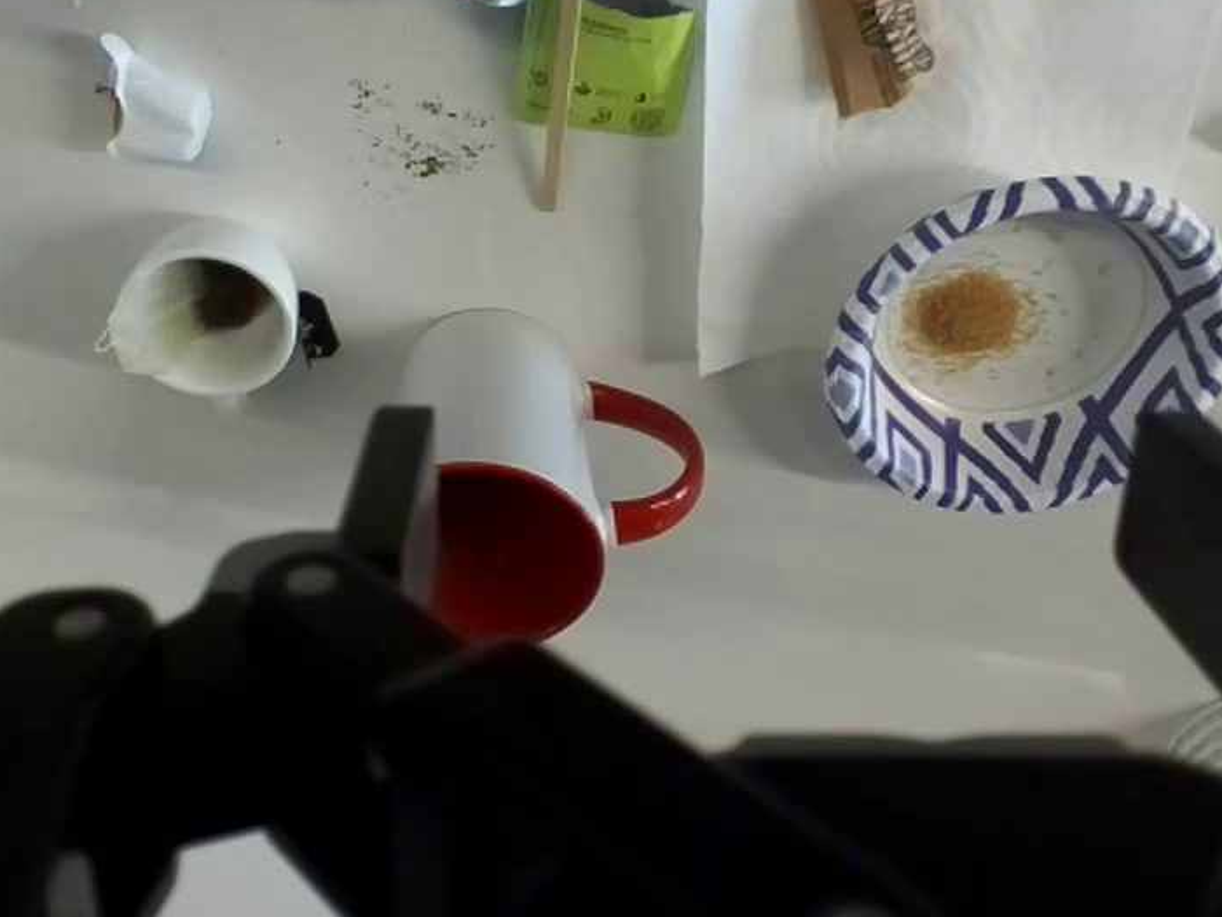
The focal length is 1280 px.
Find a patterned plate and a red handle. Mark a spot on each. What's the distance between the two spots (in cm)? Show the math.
Patterned plate: pixel (987, 432), depth ≈ 53.1 cm
Red handle: pixel (645, 516), depth ≈ 45.7 cm
Gap in the image plane ≈ 15.0 cm
Depth gap = 53.1 - 45.7 = 7.4 cm
Total distance = √(gap in the image plane² + depth gap²) = √(15.0² + 7.4²) = 16.7 cm
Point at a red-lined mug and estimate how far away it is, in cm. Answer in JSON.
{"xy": [529, 524], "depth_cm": 46.4}
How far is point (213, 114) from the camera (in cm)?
46.8
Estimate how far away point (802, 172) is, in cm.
47.4
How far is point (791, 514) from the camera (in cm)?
57.7
